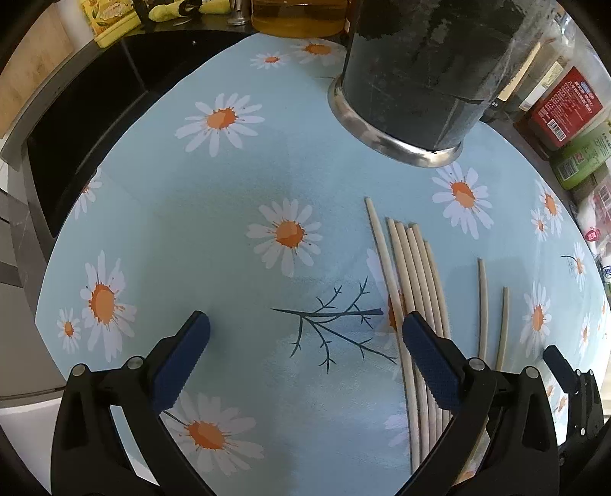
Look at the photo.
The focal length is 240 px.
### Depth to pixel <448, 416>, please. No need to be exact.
4 inches

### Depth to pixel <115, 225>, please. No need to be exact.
5 inches

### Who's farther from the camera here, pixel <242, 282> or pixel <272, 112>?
Pixel <272, 112>

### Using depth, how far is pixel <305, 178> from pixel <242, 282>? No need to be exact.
3 inches

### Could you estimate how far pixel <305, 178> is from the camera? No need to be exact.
5 inches

